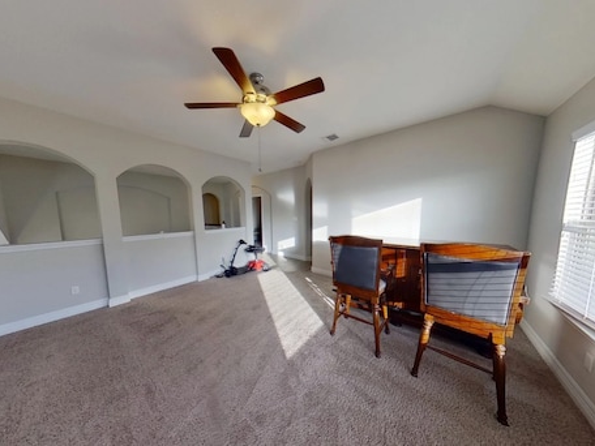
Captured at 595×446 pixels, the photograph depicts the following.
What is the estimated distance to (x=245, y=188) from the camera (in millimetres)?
4674

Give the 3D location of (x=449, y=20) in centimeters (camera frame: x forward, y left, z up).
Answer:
(151, -99, 134)

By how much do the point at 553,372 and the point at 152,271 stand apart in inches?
185

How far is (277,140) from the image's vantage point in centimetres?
363

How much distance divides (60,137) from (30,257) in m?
1.43

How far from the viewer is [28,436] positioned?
4.01 ft

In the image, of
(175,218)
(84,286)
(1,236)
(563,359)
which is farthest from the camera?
(175,218)

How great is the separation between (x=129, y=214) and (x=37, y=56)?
440 centimetres

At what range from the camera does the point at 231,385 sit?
1.64 meters

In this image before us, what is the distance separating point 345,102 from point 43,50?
263 cm

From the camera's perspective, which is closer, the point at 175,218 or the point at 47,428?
the point at 47,428

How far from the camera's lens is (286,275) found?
4289 millimetres

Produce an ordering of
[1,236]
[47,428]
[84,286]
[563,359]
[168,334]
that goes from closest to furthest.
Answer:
[47,428] < [563,359] < [168,334] < [84,286] < [1,236]

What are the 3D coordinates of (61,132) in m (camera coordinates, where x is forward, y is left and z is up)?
(2.41, 2.79, 1.06)

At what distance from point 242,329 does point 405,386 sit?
159cm

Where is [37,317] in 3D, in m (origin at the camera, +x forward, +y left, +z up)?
(2.40, 3.08, -1.11)

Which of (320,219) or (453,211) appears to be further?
(320,219)

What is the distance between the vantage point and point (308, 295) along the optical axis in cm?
336

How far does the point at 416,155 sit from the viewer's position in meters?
3.36

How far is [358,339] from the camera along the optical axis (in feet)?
7.35

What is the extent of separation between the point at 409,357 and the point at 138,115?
12.7ft

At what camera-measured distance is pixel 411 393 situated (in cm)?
162
